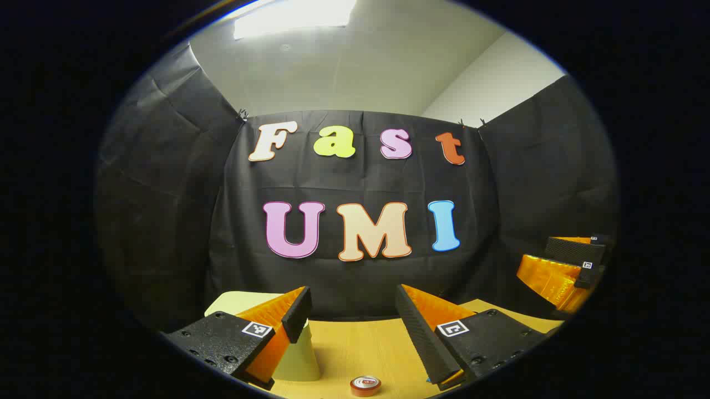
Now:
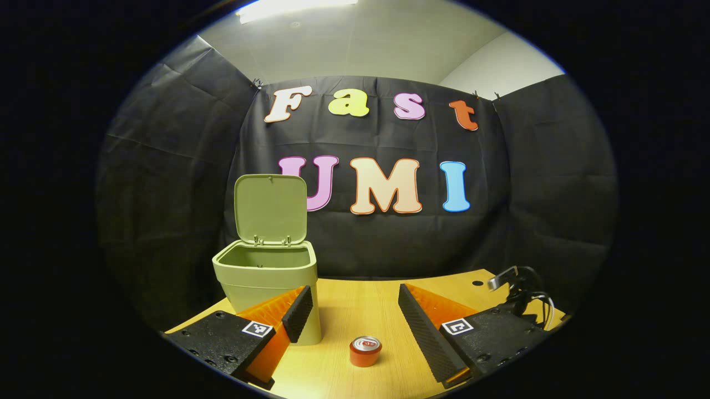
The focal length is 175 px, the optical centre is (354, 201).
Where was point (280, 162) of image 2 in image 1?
[265, 206]
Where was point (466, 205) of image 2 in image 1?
[456, 243]
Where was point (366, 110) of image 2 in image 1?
[352, 150]
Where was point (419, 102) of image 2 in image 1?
[406, 138]
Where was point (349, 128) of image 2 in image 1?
[335, 170]
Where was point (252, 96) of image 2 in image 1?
[237, 129]
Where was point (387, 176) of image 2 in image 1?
[375, 221]
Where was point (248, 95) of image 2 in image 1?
[233, 127]
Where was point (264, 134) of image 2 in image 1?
[248, 175]
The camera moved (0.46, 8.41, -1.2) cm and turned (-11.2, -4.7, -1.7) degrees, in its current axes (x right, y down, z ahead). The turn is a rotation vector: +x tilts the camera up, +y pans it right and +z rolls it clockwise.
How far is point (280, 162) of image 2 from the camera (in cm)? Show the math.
In image 1: (265, 206)
Lens distortion: too large to triangulate
Depth ≈ 81.6 cm
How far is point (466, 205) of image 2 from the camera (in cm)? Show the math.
In image 1: (456, 243)
Lens distortion: too large to triangulate
Depth ≈ 74.6 cm
